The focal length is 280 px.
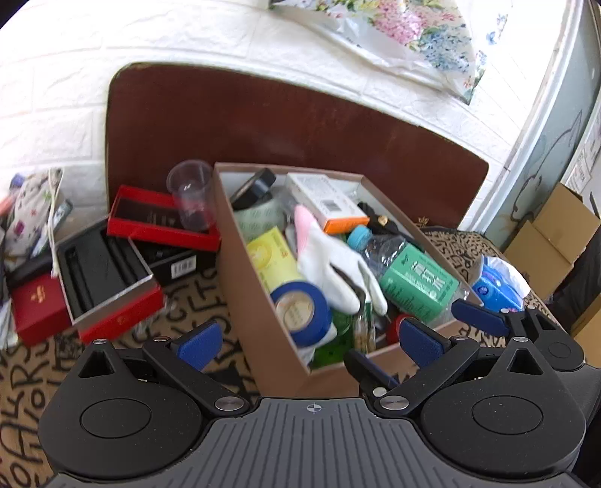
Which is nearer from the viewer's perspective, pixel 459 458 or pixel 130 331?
pixel 459 458

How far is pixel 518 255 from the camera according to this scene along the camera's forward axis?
1.184 m

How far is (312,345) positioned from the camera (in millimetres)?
224

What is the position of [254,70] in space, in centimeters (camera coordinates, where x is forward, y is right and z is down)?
(31.1, -7.7, -24.8)

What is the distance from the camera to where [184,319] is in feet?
0.957

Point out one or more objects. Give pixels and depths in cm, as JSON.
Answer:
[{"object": "brown box", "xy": [263, 300], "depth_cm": 21.6}]

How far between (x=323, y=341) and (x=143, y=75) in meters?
0.355

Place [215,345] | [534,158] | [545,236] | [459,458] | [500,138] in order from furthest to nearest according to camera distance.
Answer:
[545,236] → [534,158] → [500,138] → [215,345] → [459,458]

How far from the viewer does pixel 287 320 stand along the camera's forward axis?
0.226m

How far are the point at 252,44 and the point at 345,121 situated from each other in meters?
0.190

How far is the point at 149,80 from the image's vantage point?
0.804ft

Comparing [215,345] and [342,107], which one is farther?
[342,107]

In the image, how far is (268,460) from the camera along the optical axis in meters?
0.043

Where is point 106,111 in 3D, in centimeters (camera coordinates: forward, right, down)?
(24.9, -26.2, -18.3)

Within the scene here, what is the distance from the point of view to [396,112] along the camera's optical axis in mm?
460

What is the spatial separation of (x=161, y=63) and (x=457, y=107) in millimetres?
588

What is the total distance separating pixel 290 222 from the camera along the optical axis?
32.1 centimetres

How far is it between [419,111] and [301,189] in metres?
0.329
